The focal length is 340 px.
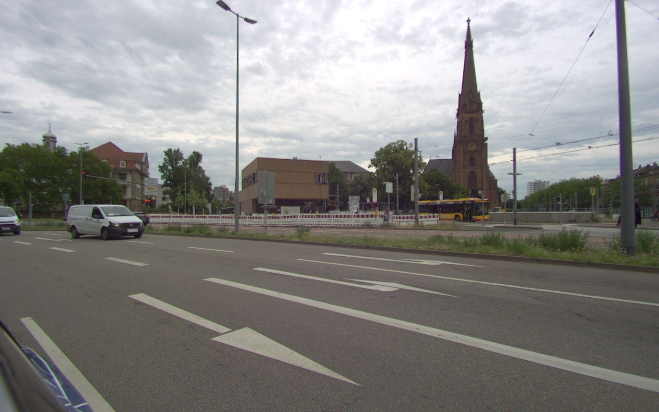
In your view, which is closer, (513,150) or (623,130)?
(623,130)

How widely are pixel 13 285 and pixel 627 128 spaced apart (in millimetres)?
14841

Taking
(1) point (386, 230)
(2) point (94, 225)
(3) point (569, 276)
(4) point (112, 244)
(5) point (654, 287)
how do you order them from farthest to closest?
(1) point (386, 230), (2) point (94, 225), (4) point (112, 244), (3) point (569, 276), (5) point (654, 287)

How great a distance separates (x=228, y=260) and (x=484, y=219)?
1486 inches

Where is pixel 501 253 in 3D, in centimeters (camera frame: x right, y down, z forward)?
(500, 132, 964)

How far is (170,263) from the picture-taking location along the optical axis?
972 cm

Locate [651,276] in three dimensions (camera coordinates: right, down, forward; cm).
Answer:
(637, 135, 666)

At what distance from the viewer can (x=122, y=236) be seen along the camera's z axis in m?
18.5

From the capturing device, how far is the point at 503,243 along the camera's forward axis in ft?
35.1

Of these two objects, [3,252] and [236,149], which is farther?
[236,149]

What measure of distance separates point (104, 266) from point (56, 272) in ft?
3.50

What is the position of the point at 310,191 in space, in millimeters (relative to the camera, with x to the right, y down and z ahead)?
(-1678, -1591, 42496)

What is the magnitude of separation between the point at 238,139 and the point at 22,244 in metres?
12.2

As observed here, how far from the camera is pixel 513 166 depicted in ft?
106

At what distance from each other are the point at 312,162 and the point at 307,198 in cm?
445

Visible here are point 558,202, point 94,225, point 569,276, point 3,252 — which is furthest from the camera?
point 558,202

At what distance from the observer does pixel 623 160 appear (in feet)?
29.4

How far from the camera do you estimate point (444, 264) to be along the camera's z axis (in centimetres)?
854

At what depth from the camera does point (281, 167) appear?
41.2 meters

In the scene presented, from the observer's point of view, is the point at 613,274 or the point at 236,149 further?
the point at 236,149

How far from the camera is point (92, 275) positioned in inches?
319

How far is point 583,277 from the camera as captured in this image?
6674mm

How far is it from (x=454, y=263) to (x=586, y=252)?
3305 mm
